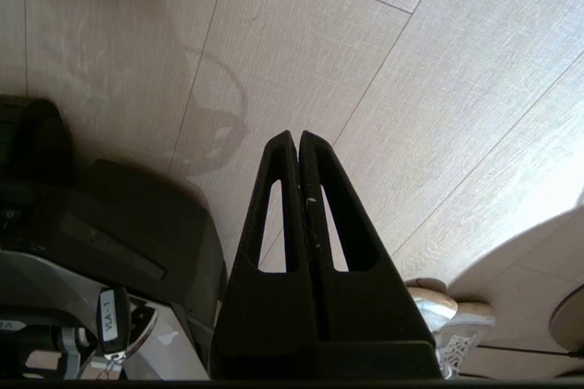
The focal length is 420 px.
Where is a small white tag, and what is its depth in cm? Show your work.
Location: (107, 296)
Opposite edges: (105, 291), (110, 341)
Apparent size = √((110 - 105)² + (341 - 291)²) = 50 px
Physical size ≈ 4.1 cm
Depth = focal length · physical size / apparent size = 420 · 4.1 / 50 = 34.4 cm
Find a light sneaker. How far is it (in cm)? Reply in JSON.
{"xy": [465, 330], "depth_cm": 76.4}
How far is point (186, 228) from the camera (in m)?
0.535
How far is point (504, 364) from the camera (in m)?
0.928
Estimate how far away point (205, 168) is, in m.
0.601
